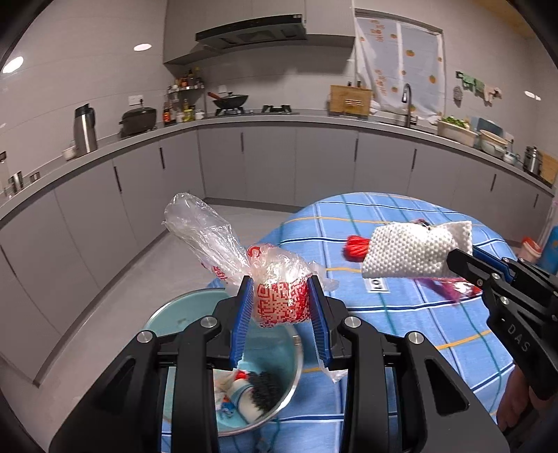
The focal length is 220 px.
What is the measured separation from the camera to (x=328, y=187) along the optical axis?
153.4 centimetres

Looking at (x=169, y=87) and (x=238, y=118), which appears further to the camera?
(x=169, y=87)

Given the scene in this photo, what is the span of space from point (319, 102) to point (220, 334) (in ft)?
6.675

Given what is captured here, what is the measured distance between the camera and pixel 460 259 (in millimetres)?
120

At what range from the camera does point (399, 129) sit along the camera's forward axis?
116.1 centimetres

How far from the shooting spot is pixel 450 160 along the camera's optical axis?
1134mm

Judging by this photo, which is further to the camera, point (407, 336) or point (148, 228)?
point (148, 228)

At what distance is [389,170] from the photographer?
133.6cm

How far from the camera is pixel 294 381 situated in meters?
0.194

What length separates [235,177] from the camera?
1692mm

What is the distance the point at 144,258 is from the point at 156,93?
5.101 ft

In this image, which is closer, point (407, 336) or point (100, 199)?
point (407, 336)

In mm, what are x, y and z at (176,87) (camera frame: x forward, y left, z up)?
(1609, 1019, 1397)

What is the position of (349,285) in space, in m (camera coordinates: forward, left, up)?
(0.295, -0.102, -0.081)

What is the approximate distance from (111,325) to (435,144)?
2.277 metres

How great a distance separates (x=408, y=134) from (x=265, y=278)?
1503 mm

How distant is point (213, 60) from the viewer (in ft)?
5.390

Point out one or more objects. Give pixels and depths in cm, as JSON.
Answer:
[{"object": "plastic bag", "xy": [279, 278], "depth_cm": 12.4}, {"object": "blue checked table", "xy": [383, 314], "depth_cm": 24.8}, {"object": "teal bin", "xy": [181, 314], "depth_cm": 30.0}]
